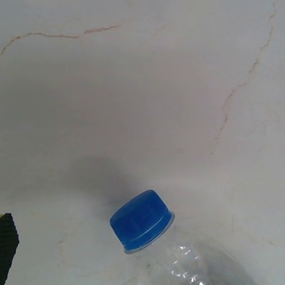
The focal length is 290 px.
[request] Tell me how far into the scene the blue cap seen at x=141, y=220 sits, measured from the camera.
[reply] 5.5 inches
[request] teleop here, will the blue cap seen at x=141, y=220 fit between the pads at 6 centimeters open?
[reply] yep
